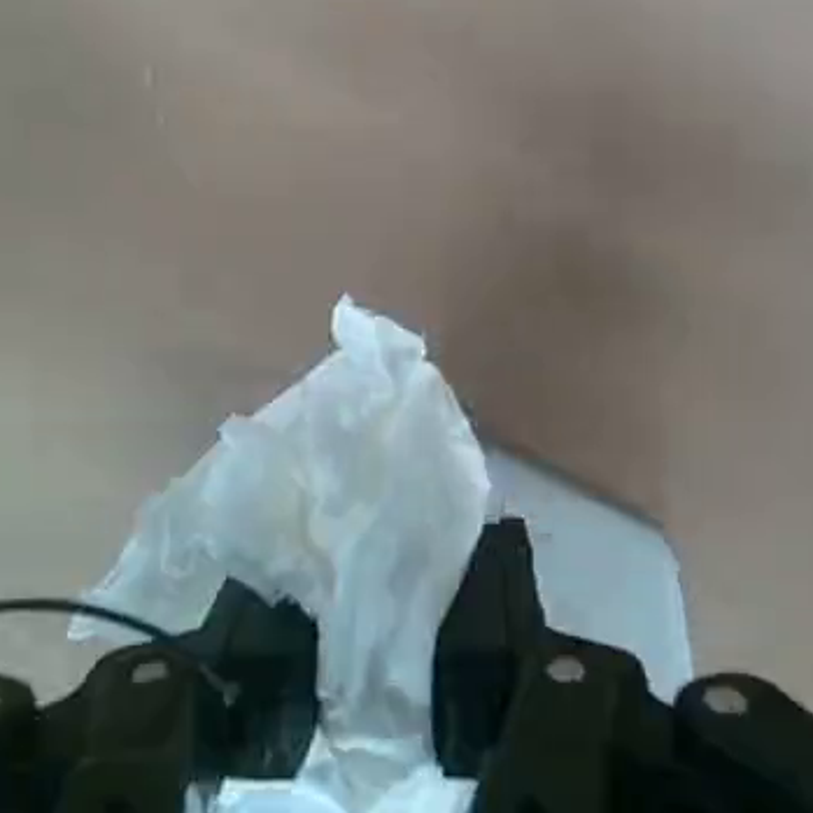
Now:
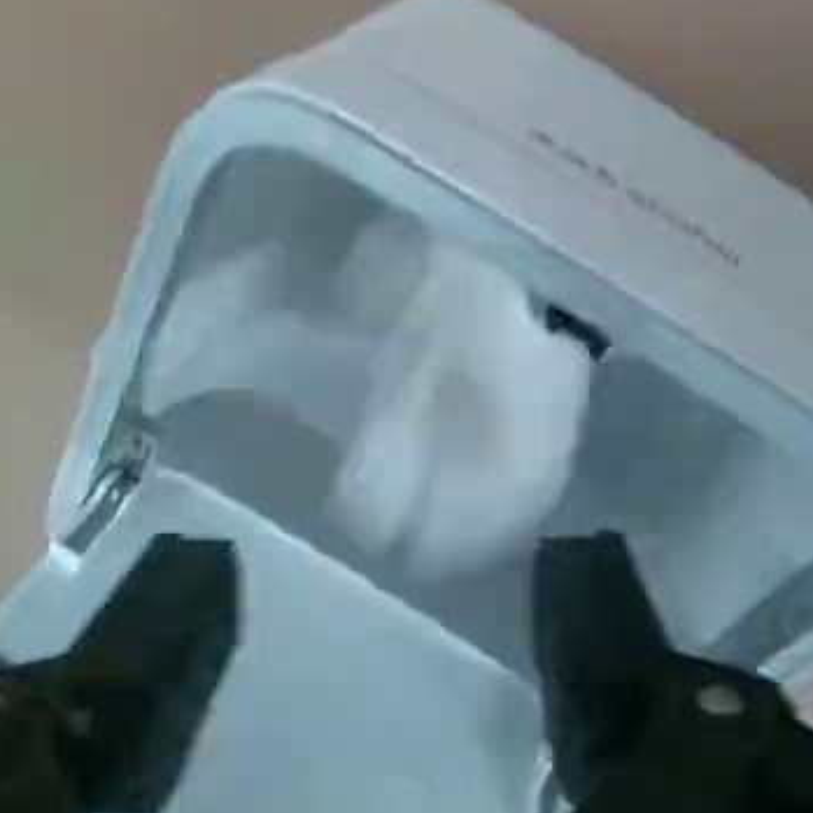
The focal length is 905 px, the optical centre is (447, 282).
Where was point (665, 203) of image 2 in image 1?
[548, 590]
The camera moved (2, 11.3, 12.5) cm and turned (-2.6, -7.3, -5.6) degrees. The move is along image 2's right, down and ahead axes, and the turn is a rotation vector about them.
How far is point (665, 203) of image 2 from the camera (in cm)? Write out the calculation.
In image 1: (548, 590)
Lens distortion: small
Without the rotation = (548, 590) rotated by (2.6, 7.3, 5.6) degrees = (635, 565)
Parallax in y = 565 - 203 = 362 px
Pixels from centre = 565 - 282 = 283 px
Depth = (focal length * move down - pixels from centre * move ahead) / parallax = (905 * 11.3 - 283 * 12.5) / 362 = (10226.5 - 3537.5) / 362 = 6689 / 362 = 18.5 cm
